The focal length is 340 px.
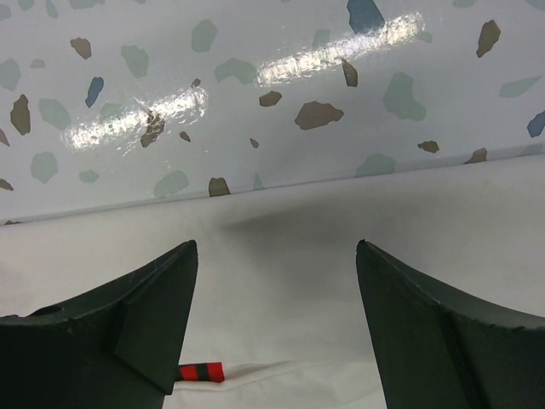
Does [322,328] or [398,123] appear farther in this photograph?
[322,328]

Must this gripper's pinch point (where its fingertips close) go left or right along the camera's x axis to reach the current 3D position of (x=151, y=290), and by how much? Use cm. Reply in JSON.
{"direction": "left", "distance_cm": 3.5}

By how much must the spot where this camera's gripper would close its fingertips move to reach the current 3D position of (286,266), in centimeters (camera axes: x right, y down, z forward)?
(0.5, 1.1, 2.5)

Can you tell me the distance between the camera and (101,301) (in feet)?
0.265

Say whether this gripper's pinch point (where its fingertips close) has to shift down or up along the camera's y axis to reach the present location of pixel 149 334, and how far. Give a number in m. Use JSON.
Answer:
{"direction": "down", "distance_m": 0.017}

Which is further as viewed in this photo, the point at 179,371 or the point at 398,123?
the point at 179,371

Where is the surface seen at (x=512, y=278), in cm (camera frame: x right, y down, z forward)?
(11.0, 3.2, 15.7)

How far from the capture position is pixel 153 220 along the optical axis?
0.585 feet

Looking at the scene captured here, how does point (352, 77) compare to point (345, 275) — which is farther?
point (345, 275)

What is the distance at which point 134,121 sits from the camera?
0.537ft

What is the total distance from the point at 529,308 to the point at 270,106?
15.7 centimetres

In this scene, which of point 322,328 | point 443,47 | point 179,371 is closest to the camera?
point 443,47

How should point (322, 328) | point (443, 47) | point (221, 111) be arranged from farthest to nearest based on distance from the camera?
1. point (322, 328)
2. point (221, 111)
3. point (443, 47)

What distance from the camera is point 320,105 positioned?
148 mm

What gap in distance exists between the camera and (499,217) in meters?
0.149

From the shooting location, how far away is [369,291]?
12.8 cm

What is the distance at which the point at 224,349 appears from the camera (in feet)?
0.648

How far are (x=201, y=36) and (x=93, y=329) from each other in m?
0.129

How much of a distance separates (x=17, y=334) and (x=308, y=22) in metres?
0.141

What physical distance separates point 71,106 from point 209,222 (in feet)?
0.297

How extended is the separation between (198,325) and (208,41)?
0.151 meters

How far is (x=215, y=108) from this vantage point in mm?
155

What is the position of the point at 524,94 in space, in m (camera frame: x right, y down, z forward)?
(0.099, -0.047, 0.133)

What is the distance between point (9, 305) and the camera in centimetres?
21.2

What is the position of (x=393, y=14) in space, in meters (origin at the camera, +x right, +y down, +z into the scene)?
(0.046, -0.078, 0.132)

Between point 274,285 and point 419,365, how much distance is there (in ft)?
0.338

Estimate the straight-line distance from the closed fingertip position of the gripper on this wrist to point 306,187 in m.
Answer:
0.033
